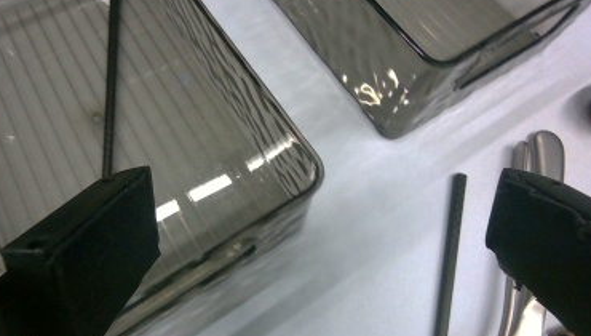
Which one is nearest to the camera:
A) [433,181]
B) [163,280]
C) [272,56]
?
[163,280]

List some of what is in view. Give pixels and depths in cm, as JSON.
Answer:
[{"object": "metal utensil", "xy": [550, 156], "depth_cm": 21.8}, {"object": "black chopstick", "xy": [449, 266], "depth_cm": 19.3}]

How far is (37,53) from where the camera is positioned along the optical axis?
0.770 ft

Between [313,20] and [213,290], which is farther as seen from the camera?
[313,20]

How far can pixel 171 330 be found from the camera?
0.176 metres

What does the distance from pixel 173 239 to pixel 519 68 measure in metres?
0.259

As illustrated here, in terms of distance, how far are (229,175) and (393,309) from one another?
0.389 feet

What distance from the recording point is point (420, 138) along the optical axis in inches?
8.83

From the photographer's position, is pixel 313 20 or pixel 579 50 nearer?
pixel 313 20

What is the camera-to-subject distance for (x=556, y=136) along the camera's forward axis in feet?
0.729

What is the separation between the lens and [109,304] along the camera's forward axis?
69mm

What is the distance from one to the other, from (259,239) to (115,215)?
0.080m

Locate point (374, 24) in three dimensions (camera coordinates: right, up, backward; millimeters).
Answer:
(39, 70, -171)

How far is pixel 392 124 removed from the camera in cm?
21.0

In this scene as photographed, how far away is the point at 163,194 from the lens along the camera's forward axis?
0.202 metres

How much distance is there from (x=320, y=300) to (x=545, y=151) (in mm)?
168

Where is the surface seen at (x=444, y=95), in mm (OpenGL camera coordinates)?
(83, 40, -193)

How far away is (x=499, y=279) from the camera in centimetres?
19.3
